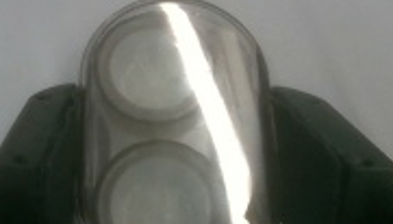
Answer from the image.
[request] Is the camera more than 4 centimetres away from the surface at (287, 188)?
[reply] yes
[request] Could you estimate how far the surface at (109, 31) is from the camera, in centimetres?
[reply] 8.8 centimetres
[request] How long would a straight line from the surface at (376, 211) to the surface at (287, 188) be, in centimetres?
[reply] 1.6 centimetres
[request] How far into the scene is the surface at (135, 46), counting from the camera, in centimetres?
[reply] 8.6 centimetres
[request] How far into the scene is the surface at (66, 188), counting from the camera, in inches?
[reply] 3.0 inches
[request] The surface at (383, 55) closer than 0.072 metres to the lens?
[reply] no
